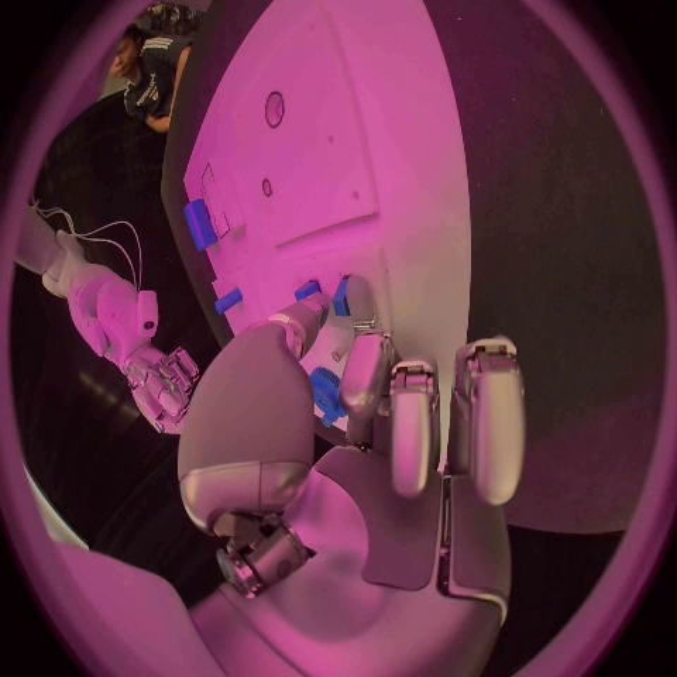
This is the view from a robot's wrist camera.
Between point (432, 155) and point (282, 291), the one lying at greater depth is point (282, 291).
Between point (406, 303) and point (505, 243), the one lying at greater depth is point (406, 303).
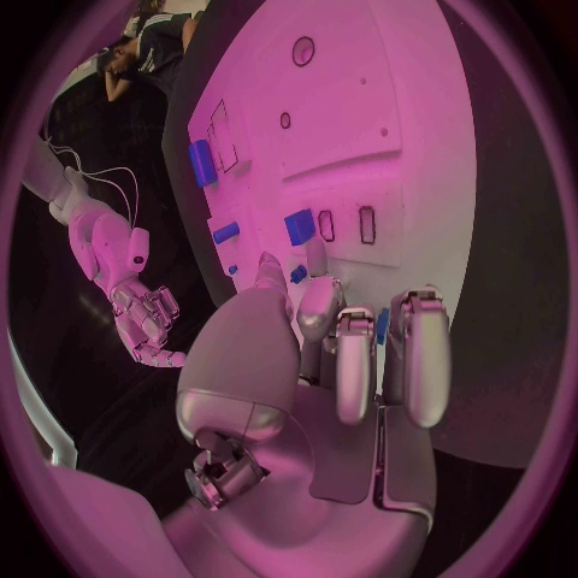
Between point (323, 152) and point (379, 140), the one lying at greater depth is point (323, 152).
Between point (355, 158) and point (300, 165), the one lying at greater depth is point (300, 165).
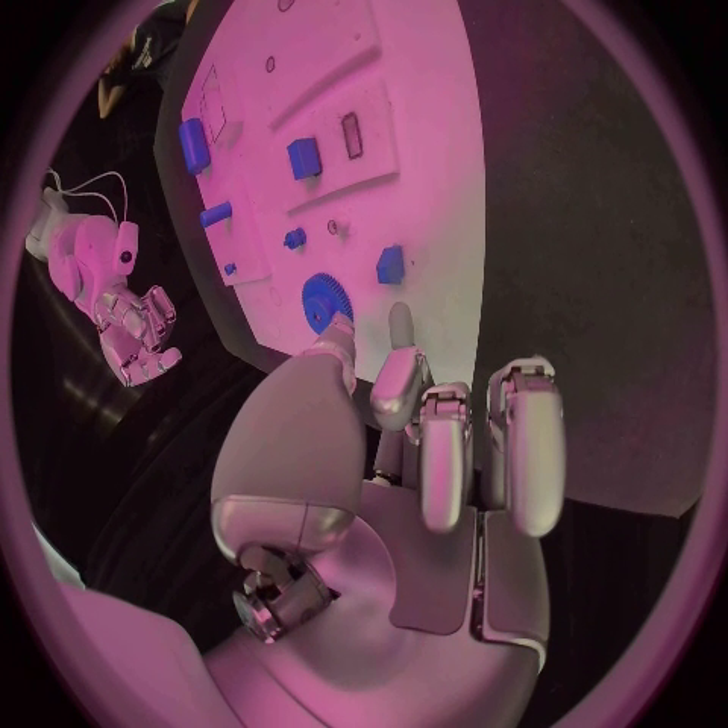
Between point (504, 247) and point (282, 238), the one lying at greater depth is point (282, 238).
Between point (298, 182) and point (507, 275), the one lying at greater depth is point (298, 182).
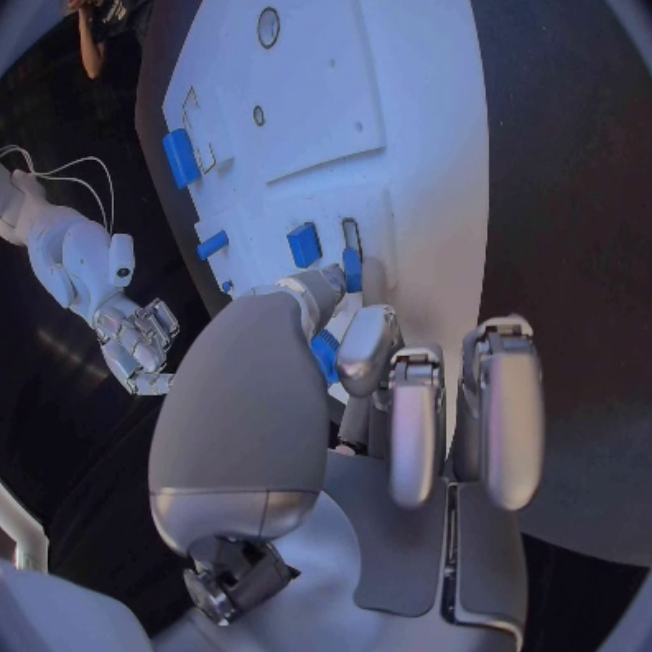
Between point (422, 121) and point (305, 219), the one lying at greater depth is point (305, 219).
